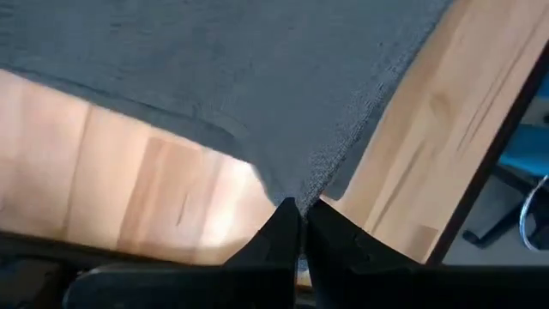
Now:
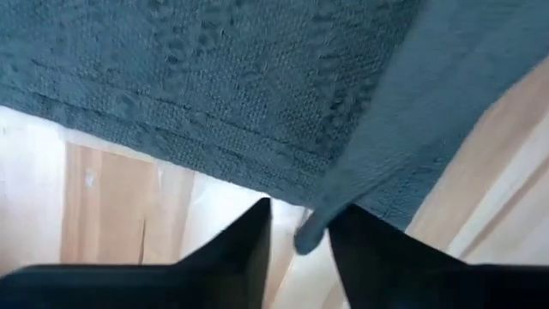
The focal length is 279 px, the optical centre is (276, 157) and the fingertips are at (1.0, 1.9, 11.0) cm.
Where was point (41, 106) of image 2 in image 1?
[142, 111]
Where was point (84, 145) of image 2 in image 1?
[159, 139]
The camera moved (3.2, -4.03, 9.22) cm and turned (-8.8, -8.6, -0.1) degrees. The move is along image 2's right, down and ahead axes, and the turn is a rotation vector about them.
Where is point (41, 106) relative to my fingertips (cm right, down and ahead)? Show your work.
In image 1: (142, 111)
Lens distortion: small
Corrected for the turn = (142, 111) rotated by (8.8, 8.6, 0.1) degrees = (187, 69)
Disparity in x = 187 - 41 = 146 px
Pixels from centre = 187 - 276 = -89 px
Depth = (focal length * move right - pixels from centre * move ahead) / disparity = (279 * 3.2 - (-89) * 9.22) / 146 = (892.8 - (-820.58)) / 146 = 1713.38 / 146 = 11.7 cm
Right of the camera: about -10.0 cm
Down from the camera: about -2.2 cm
From the fingertips = (right, down, depth) - fingertips = (-10.0, -2.2, 11.7) - (1.0, 1.9, 11.0) = (-11.0, -4.1, 0.7) cm
Between the fingers? no
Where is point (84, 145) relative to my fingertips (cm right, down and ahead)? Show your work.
In image 1: (159, 139)
Lens distortion: small
Corrected for the turn = (159, 139) rotated by (8.8, 8.6, 0.1) degrees = (204, 97)
Disparity in x = 204 - 84 = 120 px
Pixels from centre = 204 - 276 = -72 px
Depth = (focal length * move right - pixels from centre * move ahead) / disparity = (279 * 3.2 - (-72) * 9.22) / 120 = (892.8 - (-663.84)) / 120 = 1556.64 / 120 = 13.0 cm
Right of the camera: about -9.1 cm
Down from the camera: about -0.6 cm
From the fingertips = (right, down, depth) - fingertips = (-9.1, -0.6, 13.0) - (1.0, 1.9, 11.0) = (-10.1, -2.5, 2.0) cm
Between the fingers? no
